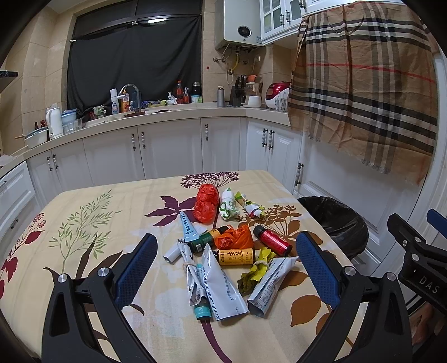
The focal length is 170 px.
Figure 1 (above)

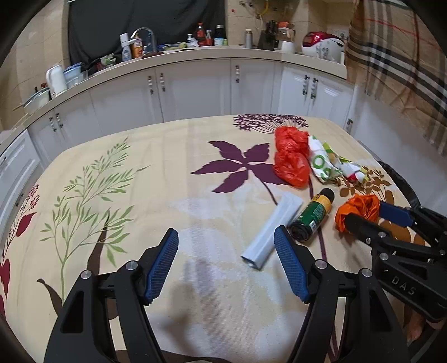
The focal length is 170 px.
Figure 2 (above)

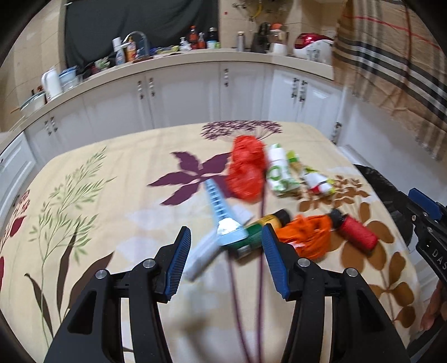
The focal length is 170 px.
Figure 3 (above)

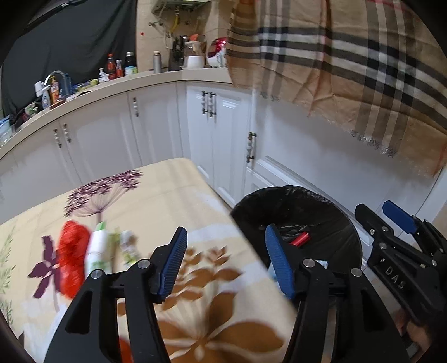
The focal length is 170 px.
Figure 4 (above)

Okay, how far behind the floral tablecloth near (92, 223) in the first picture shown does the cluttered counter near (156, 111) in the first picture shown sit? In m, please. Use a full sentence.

Seen from the camera, the cluttered counter near (156, 111) in the first picture shown lies further off than the floral tablecloth near (92, 223) in the first picture shown by about 0.747 m.

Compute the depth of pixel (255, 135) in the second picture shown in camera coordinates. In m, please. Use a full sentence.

Looking through the camera, pixel (255, 135) in the second picture shown is about 0.287 m away.

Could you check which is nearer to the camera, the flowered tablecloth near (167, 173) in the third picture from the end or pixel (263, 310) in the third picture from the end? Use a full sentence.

In the comparison between the flowered tablecloth near (167, 173) in the third picture from the end and pixel (263, 310) in the third picture from the end, the closer to the camera is pixel (263, 310) in the third picture from the end.

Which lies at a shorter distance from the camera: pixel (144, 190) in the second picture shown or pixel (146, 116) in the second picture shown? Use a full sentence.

Between pixel (146, 116) in the second picture shown and pixel (144, 190) in the second picture shown, the nearer to the camera turns out to be pixel (144, 190) in the second picture shown.

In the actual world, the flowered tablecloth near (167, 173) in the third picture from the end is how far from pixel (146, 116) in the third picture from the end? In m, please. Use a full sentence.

The actual distance between the flowered tablecloth near (167, 173) in the third picture from the end and pixel (146, 116) in the third picture from the end is close to 0.906 m.

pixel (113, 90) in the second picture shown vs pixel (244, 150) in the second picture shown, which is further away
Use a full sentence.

Between pixel (113, 90) in the second picture shown and pixel (244, 150) in the second picture shown, the greater distance from the camera belongs to pixel (113, 90) in the second picture shown.

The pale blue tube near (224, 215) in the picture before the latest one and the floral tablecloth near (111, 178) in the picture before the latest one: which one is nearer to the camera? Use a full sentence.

Between the pale blue tube near (224, 215) in the picture before the latest one and the floral tablecloth near (111, 178) in the picture before the latest one, the one that comes first in depth is the pale blue tube.

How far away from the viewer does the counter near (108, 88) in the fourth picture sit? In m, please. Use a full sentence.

The z-distance from the camera to the counter near (108, 88) in the fourth picture is 0.616 m.

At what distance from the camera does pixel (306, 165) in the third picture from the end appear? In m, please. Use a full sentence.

Measured from the camera, pixel (306, 165) in the third picture from the end is 0.191 m away.

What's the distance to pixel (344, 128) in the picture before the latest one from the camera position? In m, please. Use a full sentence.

Seen from the camera, pixel (344, 128) in the picture before the latest one lies at a depth of 0.541 m.

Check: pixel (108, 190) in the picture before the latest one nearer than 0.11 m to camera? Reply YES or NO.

NO.

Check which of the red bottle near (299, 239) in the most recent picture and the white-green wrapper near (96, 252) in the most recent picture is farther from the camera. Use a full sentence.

Out of the red bottle near (299, 239) in the most recent picture and the white-green wrapper near (96, 252) in the most recent picture, the one further from the camera is the red bottle.

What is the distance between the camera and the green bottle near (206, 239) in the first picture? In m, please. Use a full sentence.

The green bottle near (206, 239) in the first picture sits 0.255 m from the camera.

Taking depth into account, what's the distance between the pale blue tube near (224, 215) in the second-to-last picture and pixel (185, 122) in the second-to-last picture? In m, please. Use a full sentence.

The pale blue tube near (224, 215) in the second-to-last picture and pixel (185, 122) in the second-to-last picture sit about 1.010 m from each other.

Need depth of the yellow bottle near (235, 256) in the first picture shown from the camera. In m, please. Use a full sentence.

The yellow bottle near (235, 256) in the first picture shown appears at a camera distance of 0.224 m.

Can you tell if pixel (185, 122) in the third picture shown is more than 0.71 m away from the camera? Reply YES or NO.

YES.

